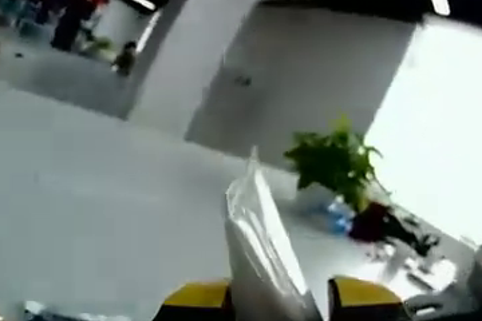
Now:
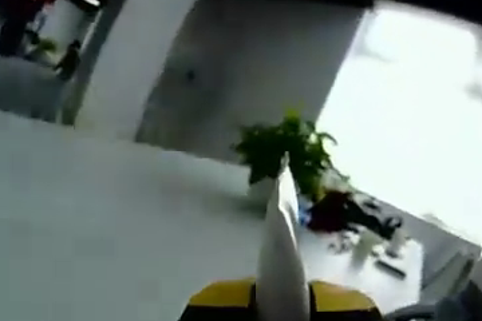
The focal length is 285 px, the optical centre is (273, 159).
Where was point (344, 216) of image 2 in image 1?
[383, 228]
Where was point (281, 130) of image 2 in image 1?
[330, 141]
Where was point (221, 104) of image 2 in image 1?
[273, 113]
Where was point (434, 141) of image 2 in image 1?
[478, 161]
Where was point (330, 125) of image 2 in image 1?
[377, 140]
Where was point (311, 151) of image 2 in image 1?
[357, 163]
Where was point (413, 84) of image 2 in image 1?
[460, 103]
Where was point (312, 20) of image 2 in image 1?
[365, 34]
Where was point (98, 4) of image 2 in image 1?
[153, 8]
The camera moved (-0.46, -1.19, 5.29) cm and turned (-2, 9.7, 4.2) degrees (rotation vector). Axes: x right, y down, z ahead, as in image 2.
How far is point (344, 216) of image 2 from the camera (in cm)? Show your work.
Match in image 1: (383, 228)
Lens distortion: too large to triangulate
Depth by eye ~ 116.2 cm
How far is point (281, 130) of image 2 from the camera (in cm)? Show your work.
Match in image 1: (330, 141)
Lens distortion: small
With the camera's turn undone = (330, 141) rotated by (2, -9.7, -4.2) degrees = (279, 129)
Disparity in x = 279 - 281 = -2 px, too small to triangulate
Depth by eye ~ 96.8 cm
